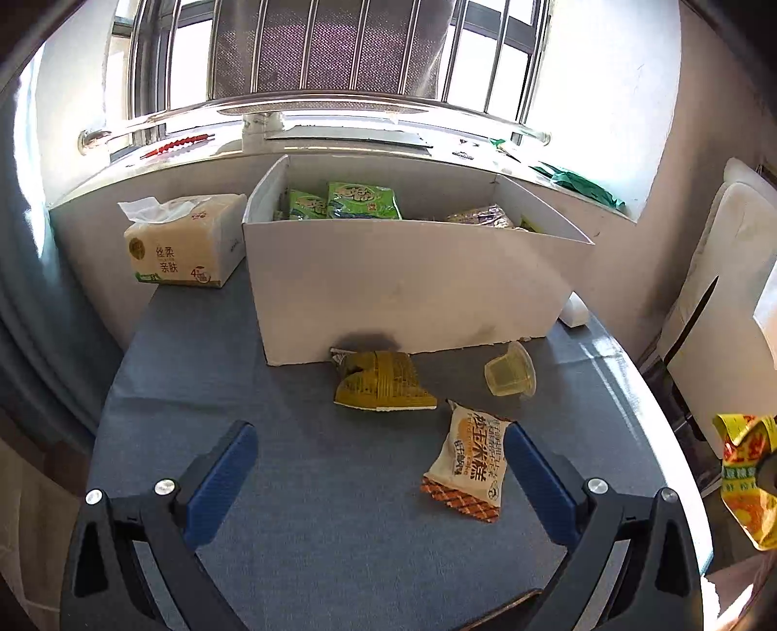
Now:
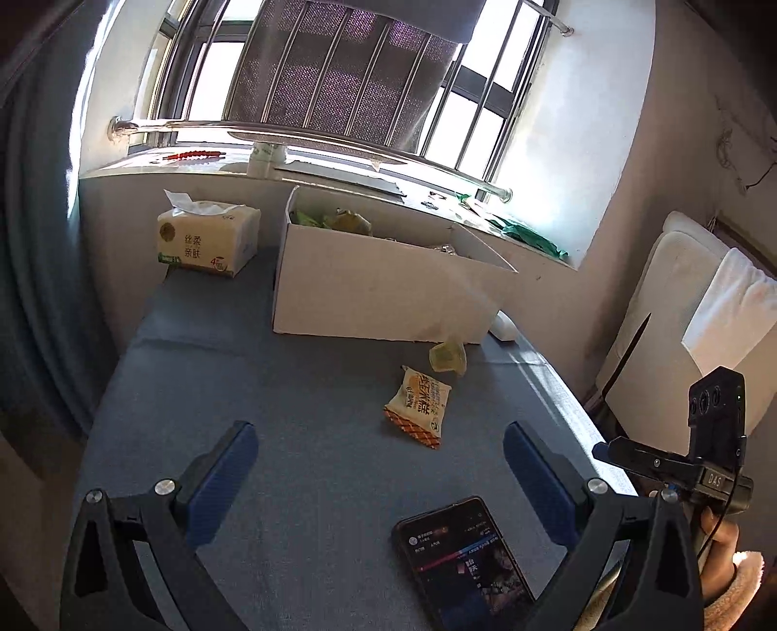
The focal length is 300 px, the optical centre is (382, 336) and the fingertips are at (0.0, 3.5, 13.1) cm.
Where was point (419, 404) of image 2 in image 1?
[472, 467]
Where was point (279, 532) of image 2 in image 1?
out of view
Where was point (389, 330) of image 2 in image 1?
[426, 341]
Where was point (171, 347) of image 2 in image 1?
[149, 408]
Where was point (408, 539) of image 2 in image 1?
out of view
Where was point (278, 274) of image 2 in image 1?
[252, 290]
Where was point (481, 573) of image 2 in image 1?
out of view
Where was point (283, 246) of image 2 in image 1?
[247, 254]
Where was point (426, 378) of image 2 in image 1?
[481, 420]
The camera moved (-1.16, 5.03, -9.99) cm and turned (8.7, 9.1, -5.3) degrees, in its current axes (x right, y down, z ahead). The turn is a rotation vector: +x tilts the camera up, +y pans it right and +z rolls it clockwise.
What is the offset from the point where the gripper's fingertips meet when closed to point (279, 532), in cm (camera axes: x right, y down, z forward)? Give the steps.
Match in image 1: out of view, so can't triangulate
Estimated depth ≈ 15.0 cm
Right of the camera ≈ -6.5 cm
Down from the camera ≈ 12.3 cm
From the fingertips = (right, down, depth) − fingertips = (-6.5, 12.3, 15.0) − (0.0, 3.5, 13.1) = (-6.5, 8.8, 1.9) cm
Between the fingers? no
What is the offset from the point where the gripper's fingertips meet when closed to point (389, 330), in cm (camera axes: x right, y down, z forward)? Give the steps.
Match in image 1: (426, 341)
Lens distortion: small
Without the rotation = (426, 341) rotated by (-8.7, -9.1, 5.3) degrees = (376, 389)
Parallax in y = 389 − 330 = 59 px
Pixels from centre = 389 − 336 = 53 px
Depth = (focal length × move down − pixels from centre × move ahead) / parallax = (300 × 5.03 − 53 × (-9.99)) / 59 = (1509 − (-529.47)) / 59 = 2038.47 / 59 = 34.6 cm
Right of the camera = (x − centre x) × depth / focal length = (389 − 382) × 34.6 / 300 = 0.8 cm
Down from the camera = (y − centre y) × depth / focal length = (330 − 336) × 34.6 / 300 = -0.7 cm
From the fingertips = (right, down, depth) − fingertips = (0.8, -0.7, 34.6) − (0.0, 3.5, 13.1) = (0.8, -4.2, 21.5) cm
Between the fingers? no
